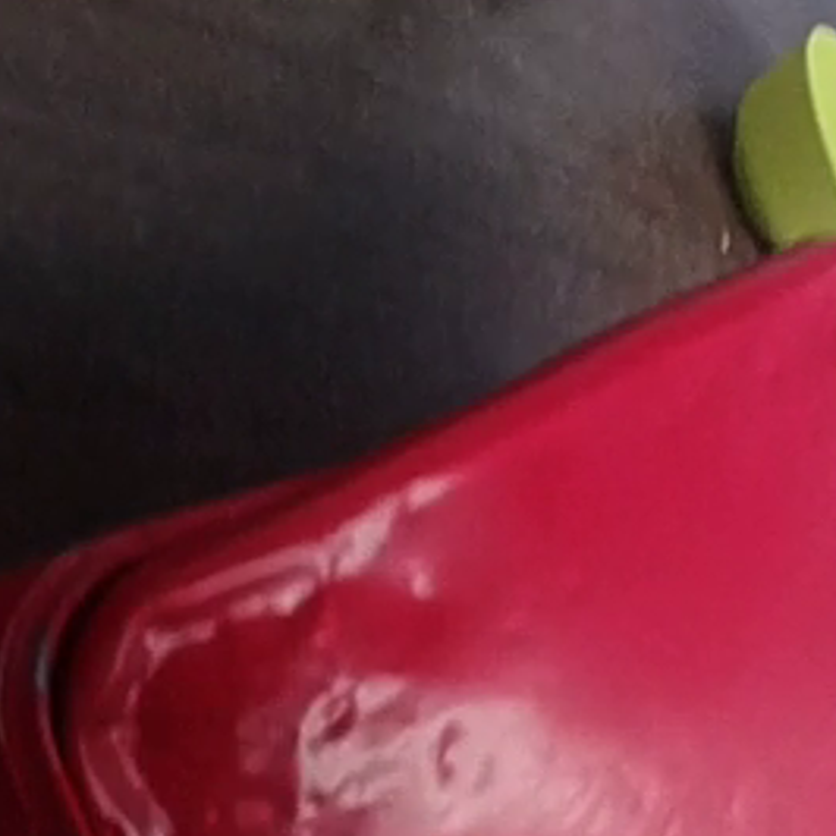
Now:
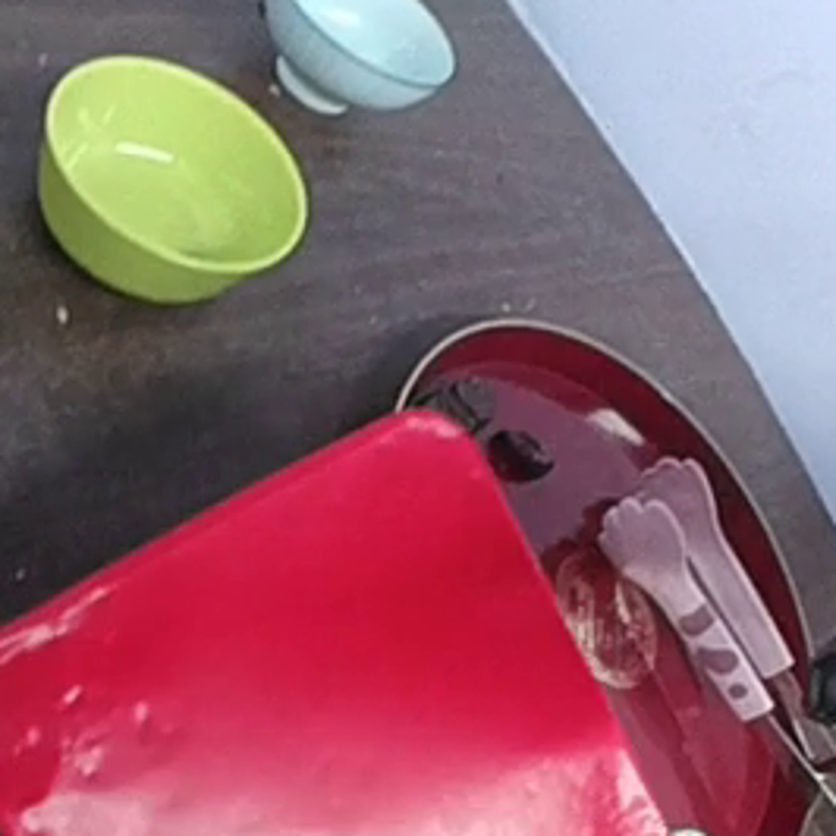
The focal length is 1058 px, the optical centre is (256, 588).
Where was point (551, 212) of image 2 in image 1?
out of view
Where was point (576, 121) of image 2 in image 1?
out of view
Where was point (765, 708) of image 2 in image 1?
out of view
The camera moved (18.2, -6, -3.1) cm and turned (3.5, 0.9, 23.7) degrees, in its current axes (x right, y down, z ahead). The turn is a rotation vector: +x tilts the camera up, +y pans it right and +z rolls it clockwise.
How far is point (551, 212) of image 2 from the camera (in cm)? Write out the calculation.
Same point in image 1: out of view, so can't triangulate
Depth by eye ≈ 62.6 cm
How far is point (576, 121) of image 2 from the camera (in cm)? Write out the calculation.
Same point in image 1: out of view, so can't triangulate
Depth by eye ≈ 70.8 cm
